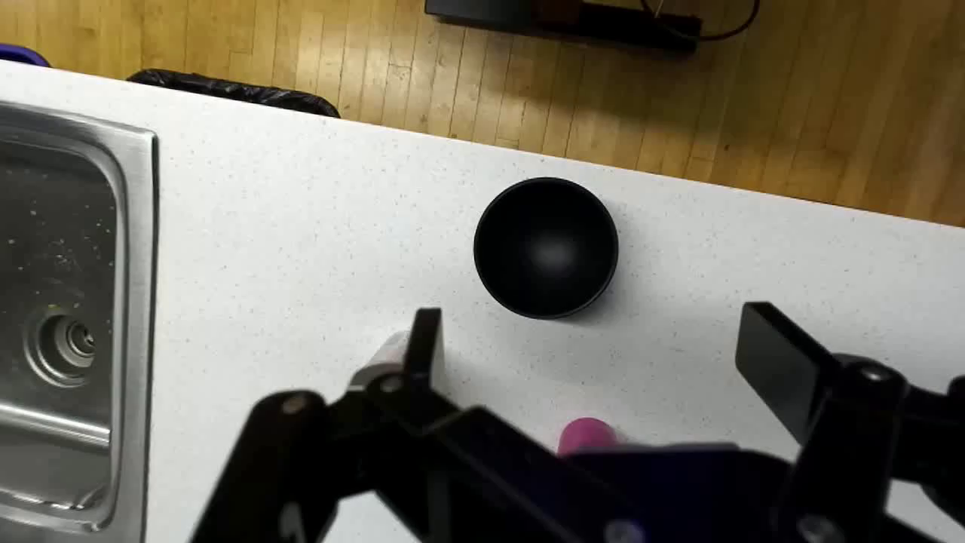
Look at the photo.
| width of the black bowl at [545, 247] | 12.4 centimetres |
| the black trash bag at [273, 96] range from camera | 119.9 centimetres |
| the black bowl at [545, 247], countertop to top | 4.9 centimetres |
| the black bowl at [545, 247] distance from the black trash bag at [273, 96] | 92.3 centimetres |
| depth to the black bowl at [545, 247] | 52.5 centimetres |
